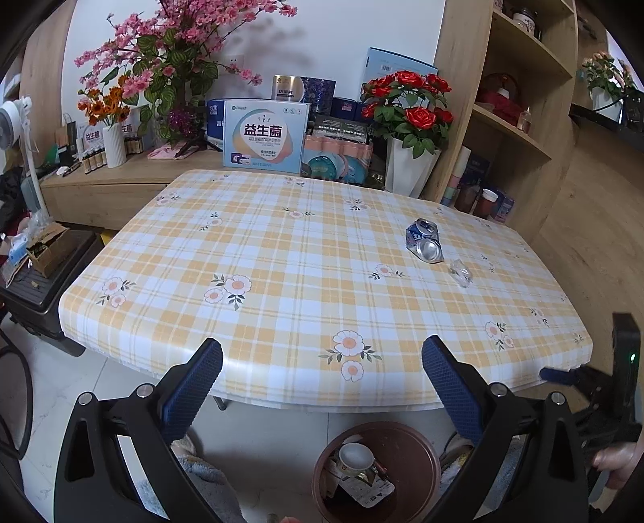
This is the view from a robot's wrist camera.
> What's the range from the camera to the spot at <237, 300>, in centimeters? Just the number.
31.8
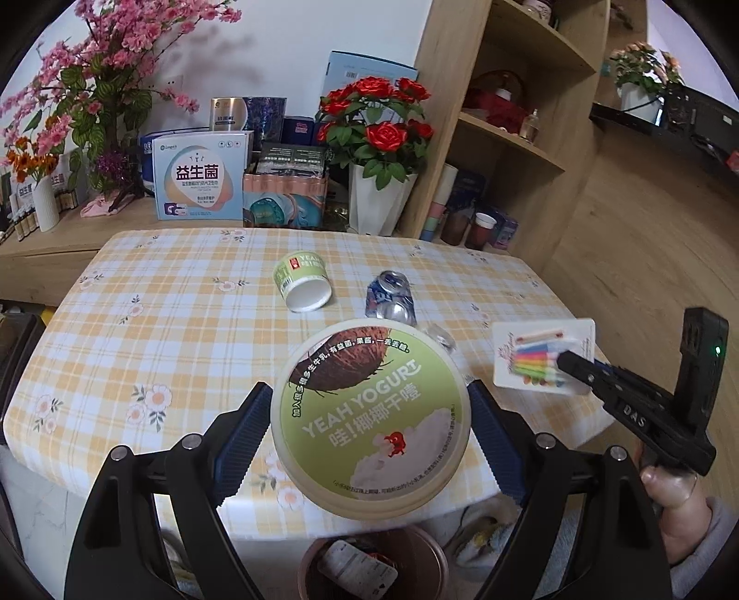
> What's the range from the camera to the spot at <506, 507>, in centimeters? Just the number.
56.7
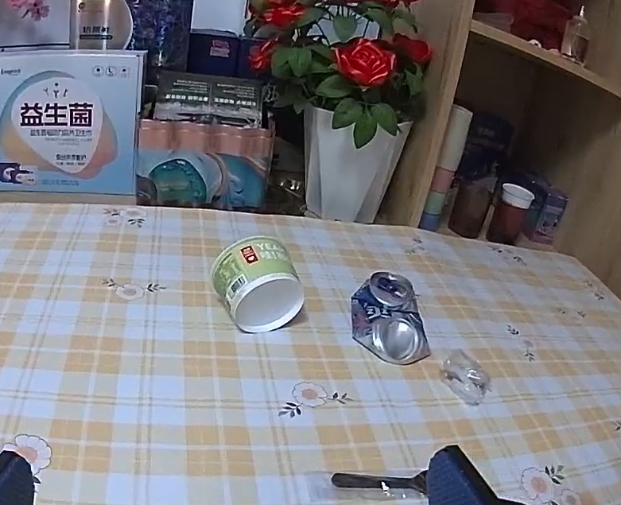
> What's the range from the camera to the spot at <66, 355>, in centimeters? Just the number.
38.2
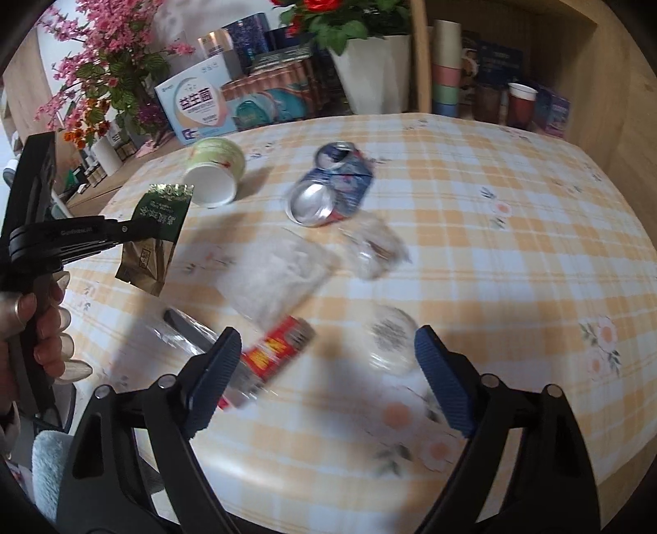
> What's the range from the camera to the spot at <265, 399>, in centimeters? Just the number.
15.1
